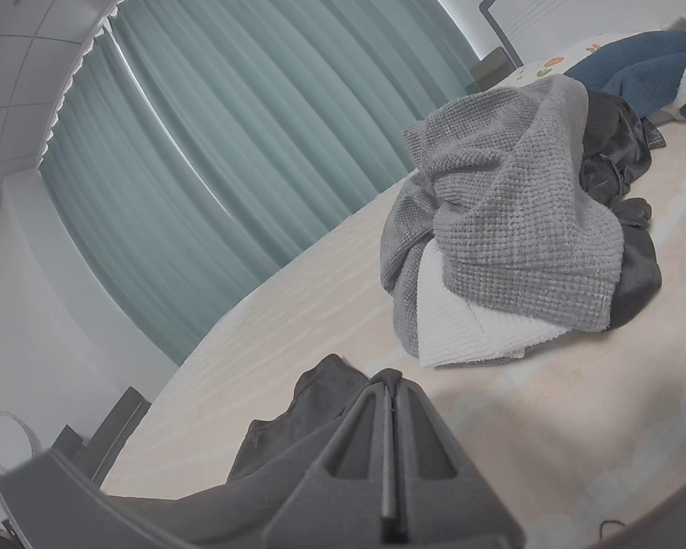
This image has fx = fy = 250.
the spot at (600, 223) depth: 7.5cm
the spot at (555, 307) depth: 7.6cm
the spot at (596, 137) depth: 11.2cm
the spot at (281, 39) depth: 100.1cm
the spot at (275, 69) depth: 108.2cm
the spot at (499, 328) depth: 10.2cm
